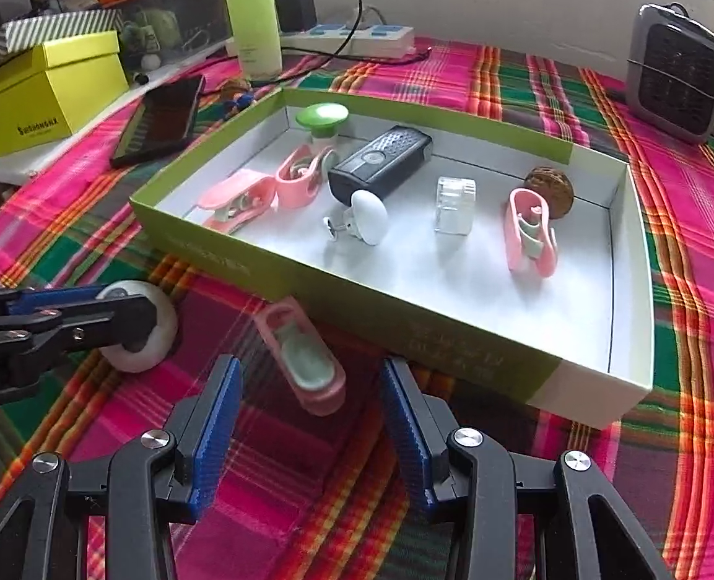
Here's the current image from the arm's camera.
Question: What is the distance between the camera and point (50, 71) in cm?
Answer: 27.7

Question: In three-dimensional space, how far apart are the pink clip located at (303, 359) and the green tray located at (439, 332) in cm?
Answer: 4.7

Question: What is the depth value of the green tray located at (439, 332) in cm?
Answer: 12.5

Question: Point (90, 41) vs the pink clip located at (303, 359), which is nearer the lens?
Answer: pink clip located at (303, 359)

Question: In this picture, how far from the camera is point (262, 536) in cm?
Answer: 10.7

